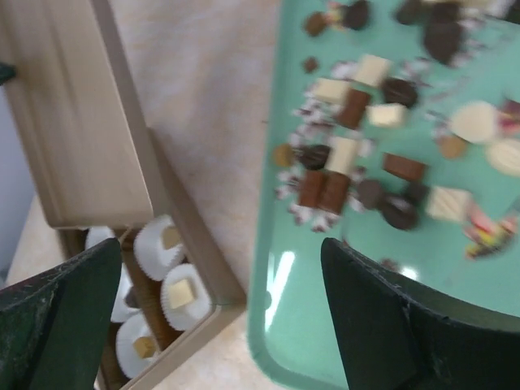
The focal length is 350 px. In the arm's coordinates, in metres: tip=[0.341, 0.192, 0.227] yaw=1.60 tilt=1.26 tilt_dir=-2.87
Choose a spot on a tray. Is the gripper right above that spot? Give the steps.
Tray: at (511, 282)
Spot straight below the gripper: (361, 280)
Offset right in the picture ≈ 0.106 m
Offset up in the picture ≈ -0.007 m
Picture right, in the arm's axes = (cos(yaw), sin(yaw)) = (cos(1.60), sin(1.60)) = (-0.029, 1.000)
Picture up, in the arm's axes = (-sin(yaw), cos(yaw)) = (-1.000, -0.029)
Move = offset right × picture right + offset up × picture up = 0.106 × (-0.029, 1.000) + (-0.007) × (-1.000, -0.029) = (0.004, 0.106) m
Goal = tip + move = (0.341, 0.192) + (0.004, 0.106) = (0.345, 0.298) m
Length of the move = √(0.004² + 0.106²) = 0.106 m
Lined up (within 0.02 m)? 0.106 ≥ 0.02, so no
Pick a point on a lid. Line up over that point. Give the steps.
Lid: at (83, 133)
Spot straight below the gripper: (361, 280)
Offset right in the picture ≈ -0.190 m
Offset up in the picture ≈ 0.129 m
Picture right, in the arm's axes = (cos(yaw), sin(yaw)) = (cos(1.60), sin(1.60)) = (-0.029, 1.000)
Picture up, in the arm's axes = (-sin(yaw), cos(yaw)) = (-1.000, -0.029)
Move = offset right × picture right + offset up × picture up = -0.190 × (-0.029, 1.000) + 0.129 × (-1.000, -0.029) = (-0.123, -0.194) m
Goal = tip + move = (0.341, 0.192) + (-0.123, -0.194) = (0.218, -0.002) m
Length of the move = √((-0.123)² + (-0.194)²) = 0.230 m
Lined up already (within 0.02 m)? 0.230 ≥ 0.02, so no
